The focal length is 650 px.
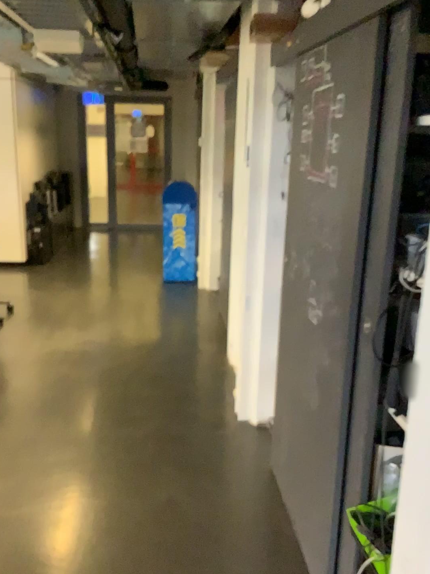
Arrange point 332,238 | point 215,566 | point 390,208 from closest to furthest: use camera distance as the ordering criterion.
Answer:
point 390,208
point 332,238
point 215,566

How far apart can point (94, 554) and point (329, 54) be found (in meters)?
1.99

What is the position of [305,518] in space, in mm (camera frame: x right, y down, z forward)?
(352, 899, 2492)

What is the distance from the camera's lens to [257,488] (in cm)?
296

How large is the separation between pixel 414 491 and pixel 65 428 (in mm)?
2501

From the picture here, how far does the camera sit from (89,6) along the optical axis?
3.02m

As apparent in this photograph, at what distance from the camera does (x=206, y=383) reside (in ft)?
13.9

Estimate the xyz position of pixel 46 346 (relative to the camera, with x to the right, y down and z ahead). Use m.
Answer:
(-1.22, 0.44, 4.65)

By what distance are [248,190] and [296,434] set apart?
1.36 meters

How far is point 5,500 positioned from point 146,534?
0.68 m

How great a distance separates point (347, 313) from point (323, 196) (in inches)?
18.9

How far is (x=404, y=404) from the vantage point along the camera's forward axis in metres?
1.80

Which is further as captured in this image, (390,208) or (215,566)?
(215,566)

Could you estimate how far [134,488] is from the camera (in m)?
2.93

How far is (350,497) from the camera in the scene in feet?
6.69

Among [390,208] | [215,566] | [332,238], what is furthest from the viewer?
[215,566]

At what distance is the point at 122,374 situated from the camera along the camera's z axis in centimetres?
428

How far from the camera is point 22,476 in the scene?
118 inches

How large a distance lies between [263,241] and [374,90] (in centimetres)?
152

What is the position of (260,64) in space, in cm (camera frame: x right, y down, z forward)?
(22, -108, 321)

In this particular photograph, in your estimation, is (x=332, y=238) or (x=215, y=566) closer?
(x=332, y=238)

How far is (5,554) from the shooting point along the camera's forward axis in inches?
95.6
